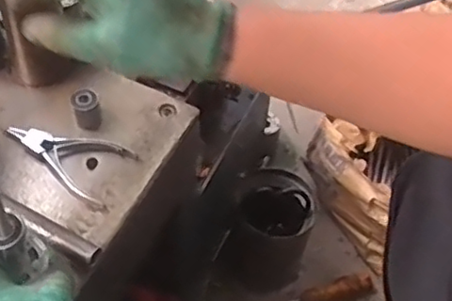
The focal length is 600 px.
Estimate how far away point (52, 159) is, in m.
0.592
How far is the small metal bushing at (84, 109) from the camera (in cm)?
63.1
